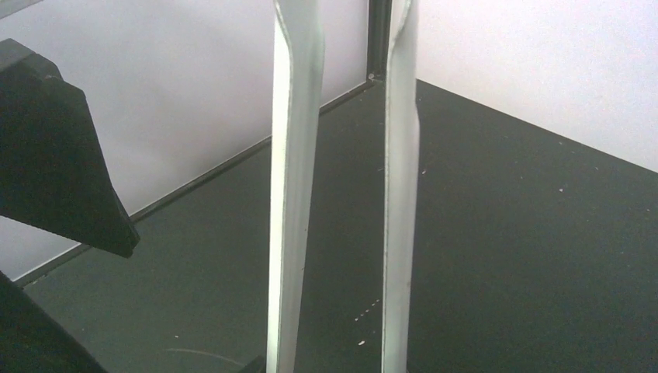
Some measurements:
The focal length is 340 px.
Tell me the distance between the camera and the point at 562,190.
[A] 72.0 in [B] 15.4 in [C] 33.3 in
[B] 15.4 in
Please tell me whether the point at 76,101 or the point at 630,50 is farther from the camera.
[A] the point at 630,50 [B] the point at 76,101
[A] the point at 630,50
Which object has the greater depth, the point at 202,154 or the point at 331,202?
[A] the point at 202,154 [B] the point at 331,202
[A] the point at 202,154
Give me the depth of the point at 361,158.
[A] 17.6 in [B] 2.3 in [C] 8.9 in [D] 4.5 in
[A] 17.6 in
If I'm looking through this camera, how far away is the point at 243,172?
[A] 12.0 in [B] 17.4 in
[B] 17.4 in
